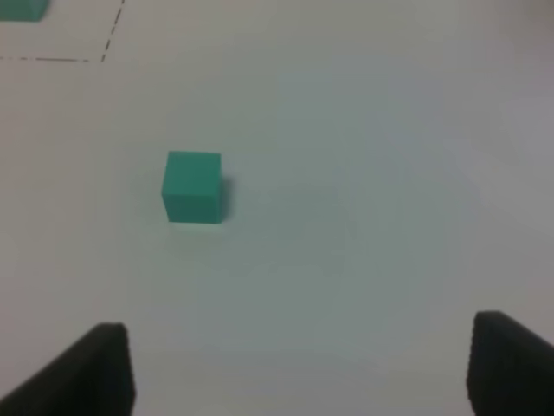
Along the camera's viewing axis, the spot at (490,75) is 52 cm out.
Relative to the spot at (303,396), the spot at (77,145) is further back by 11 cm.
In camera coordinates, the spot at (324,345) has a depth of 35 cm.
